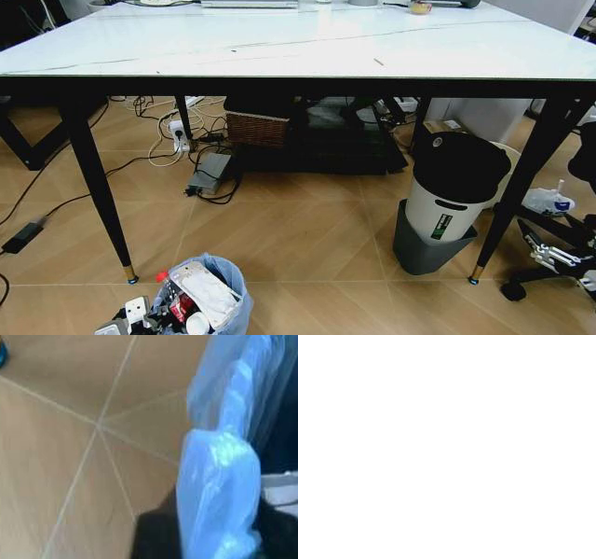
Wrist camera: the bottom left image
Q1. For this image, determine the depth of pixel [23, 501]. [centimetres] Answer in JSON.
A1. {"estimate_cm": 35.8}

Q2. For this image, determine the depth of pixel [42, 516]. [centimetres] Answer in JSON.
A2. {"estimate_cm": 35.3}

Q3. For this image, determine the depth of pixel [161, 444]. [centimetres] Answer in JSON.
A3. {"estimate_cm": 40.0}

